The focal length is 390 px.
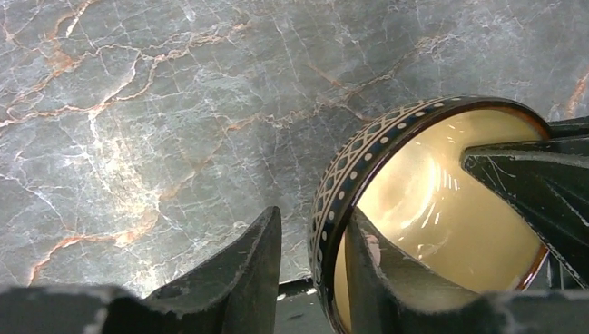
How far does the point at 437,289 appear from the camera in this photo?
2.85 inches

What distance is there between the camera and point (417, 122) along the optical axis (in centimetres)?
12.4

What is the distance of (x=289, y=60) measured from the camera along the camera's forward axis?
0.21 meters

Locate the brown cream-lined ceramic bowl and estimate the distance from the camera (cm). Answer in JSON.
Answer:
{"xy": [434, 185], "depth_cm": 18.9}

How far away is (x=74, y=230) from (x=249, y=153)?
95 millimetres

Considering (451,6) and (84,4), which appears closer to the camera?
(84,4)

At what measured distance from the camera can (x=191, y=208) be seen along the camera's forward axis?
21.0cm

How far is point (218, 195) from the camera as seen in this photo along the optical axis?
212mm

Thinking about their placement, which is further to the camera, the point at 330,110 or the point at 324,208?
the point at 330,110

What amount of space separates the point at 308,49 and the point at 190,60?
6.2cm

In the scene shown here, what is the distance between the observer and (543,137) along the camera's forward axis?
0.14m

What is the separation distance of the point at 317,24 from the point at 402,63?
0.174 feet

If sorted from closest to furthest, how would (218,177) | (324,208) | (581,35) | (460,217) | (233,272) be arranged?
(233,272)
(324,208)
(460,217)
(218,177)
(581,35)

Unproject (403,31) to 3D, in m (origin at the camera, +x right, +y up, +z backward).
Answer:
(0.062, 0.077, -0.219)

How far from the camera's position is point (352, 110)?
21.9cm

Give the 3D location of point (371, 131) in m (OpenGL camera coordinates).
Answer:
(0.027, 0.013, -0.137)

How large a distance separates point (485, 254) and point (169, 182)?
16.1 centimetres

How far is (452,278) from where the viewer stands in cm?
18.2
